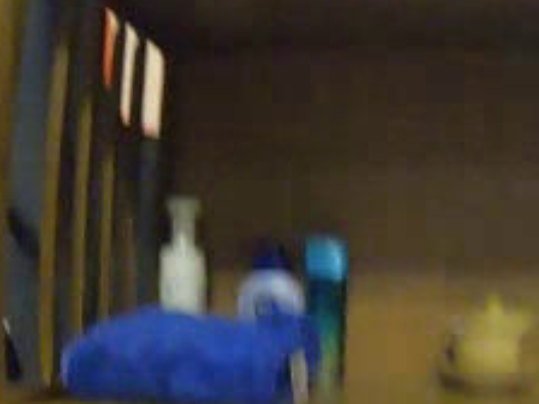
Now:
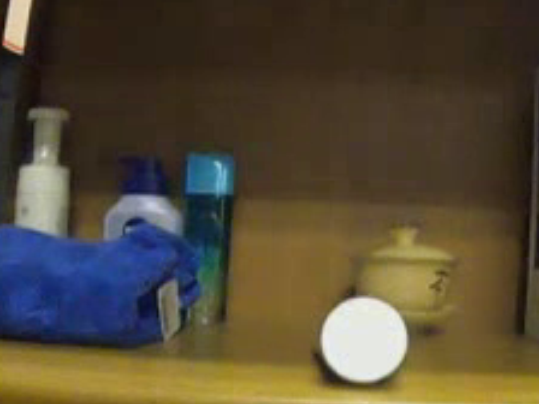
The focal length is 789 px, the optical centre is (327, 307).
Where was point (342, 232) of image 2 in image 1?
[441, 300]
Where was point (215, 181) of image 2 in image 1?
[331, 261]
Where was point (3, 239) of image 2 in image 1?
[159, 322]
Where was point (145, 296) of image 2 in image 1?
[280, 369]
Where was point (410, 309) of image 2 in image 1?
[497, 371]
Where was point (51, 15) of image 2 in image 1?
[178, 110]
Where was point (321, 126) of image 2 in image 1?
[420, 206]
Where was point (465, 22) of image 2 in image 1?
out of view
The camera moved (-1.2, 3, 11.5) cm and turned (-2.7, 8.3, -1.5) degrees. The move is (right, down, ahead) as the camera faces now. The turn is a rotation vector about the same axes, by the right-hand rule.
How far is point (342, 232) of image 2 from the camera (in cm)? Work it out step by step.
Same point in image 1: (441, 300)
Lens distortion: too large to triangulate
Depth: about 71.4 cm
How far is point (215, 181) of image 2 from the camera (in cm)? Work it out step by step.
Same point in image 1: (331, 261)
Lens distortion: too large to triangulate
Depth: about 65.6 cm
